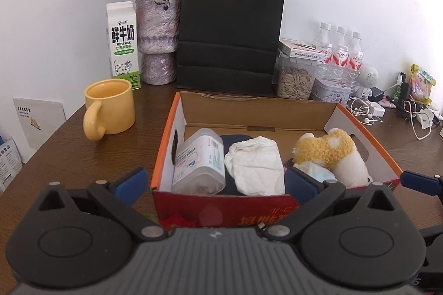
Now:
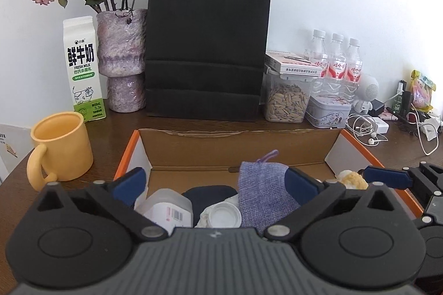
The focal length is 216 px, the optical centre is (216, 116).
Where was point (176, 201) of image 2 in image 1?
[213, 136]
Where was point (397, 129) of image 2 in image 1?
[394, 116]
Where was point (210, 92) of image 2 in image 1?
[232, 70]
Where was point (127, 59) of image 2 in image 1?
[163, 39]
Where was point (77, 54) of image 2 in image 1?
[120, 33]
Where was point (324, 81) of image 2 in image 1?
[328, 67]
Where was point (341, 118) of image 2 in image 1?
[342, 99]
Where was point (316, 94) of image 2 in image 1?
[321, 77]
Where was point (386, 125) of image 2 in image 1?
[383, 110]
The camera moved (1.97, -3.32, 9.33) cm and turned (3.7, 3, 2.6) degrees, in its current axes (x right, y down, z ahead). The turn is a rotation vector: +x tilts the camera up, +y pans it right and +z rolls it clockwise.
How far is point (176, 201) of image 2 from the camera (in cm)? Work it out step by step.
Same point in image 1: (213, 136)
Lens distortion: too large to triangulate
Depth ≈ 18.3 cm
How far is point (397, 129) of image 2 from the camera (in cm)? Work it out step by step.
Same point in image 1: (394, 116)
Lens distortion: too large to triangulate
Depth ≈ 49.0 cm
